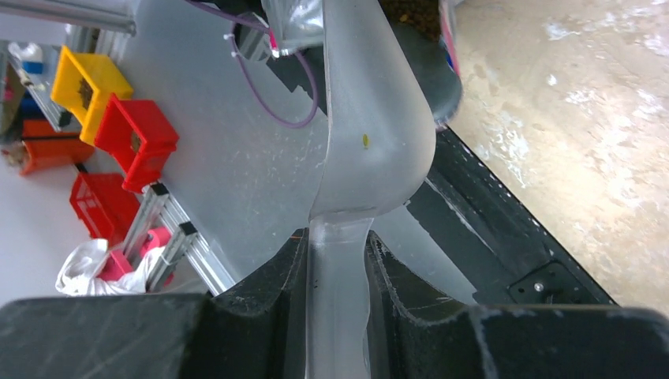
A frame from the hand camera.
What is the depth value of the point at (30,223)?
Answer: around 214.5 centimeters
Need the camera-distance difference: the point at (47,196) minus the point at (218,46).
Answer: around 175.5 centimeters
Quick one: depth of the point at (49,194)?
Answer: around 233.0 centimeters
